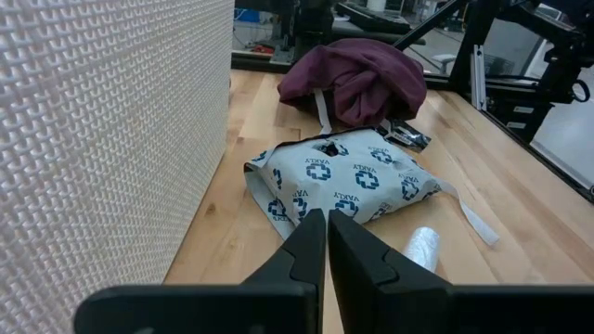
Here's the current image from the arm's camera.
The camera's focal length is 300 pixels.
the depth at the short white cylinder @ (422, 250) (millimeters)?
263 mm
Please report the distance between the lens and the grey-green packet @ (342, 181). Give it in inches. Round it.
12 in
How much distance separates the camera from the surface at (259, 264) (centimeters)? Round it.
27 cm
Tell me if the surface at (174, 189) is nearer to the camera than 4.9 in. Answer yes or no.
No
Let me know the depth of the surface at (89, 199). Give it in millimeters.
130 mm
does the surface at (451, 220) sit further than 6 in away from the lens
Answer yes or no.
Yes
